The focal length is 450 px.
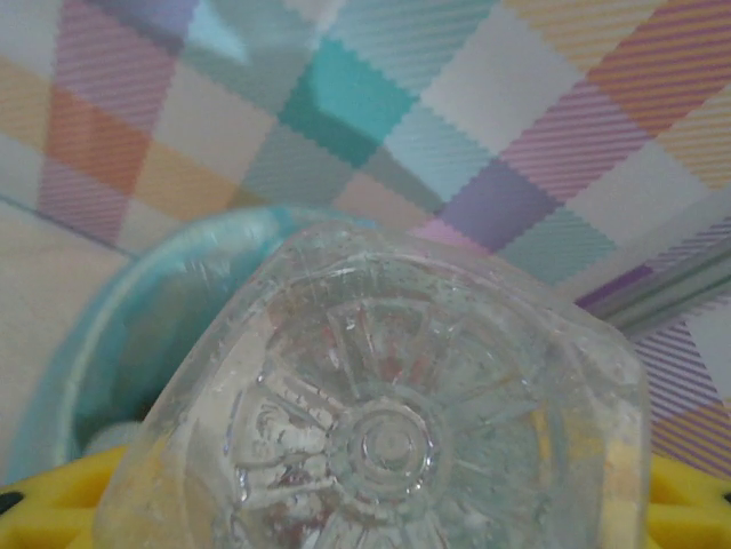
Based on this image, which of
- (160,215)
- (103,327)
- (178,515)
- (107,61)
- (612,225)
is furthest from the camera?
(160,215)

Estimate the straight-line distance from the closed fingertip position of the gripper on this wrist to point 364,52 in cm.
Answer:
32.0

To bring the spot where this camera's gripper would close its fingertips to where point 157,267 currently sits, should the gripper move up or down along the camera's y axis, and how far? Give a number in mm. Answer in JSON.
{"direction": "up", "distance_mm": 39}

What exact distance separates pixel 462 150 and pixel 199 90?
23.0 centimetres

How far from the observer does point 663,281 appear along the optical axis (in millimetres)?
470

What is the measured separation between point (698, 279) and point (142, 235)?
594 millimetres

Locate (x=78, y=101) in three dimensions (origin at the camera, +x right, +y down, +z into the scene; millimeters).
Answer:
(-249, -155, 393)

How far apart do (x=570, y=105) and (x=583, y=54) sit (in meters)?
0.040

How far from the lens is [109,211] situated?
48.8 cm

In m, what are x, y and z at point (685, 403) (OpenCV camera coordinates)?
(0.317, 0.123, 0.432)

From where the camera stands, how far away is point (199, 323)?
0.893 feet

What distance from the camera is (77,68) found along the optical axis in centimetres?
37.0

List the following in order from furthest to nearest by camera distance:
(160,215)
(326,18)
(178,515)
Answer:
(160,215)
(326,18)
(178,515)

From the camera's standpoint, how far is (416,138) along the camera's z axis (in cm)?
39.0

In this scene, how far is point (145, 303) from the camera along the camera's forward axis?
212 millimetres

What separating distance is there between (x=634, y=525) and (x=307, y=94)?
1.210ft

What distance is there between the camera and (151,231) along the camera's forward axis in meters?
0.506

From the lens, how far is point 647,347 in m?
0.487

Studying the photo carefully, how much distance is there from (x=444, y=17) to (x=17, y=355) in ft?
1.522

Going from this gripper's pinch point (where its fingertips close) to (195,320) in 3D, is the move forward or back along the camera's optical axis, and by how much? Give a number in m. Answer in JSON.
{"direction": "forward", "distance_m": 0.173}

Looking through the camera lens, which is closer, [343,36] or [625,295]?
[343,36]

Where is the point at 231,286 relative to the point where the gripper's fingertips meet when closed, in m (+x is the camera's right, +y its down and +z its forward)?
(-0.081, -0.029, 0.183)

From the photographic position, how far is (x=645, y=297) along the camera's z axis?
1.578ft

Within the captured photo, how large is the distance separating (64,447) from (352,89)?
312 millimetres

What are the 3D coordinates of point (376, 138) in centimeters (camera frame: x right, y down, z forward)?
(1.4, -12.0, 39.3)

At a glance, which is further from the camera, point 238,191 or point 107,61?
point 238,191
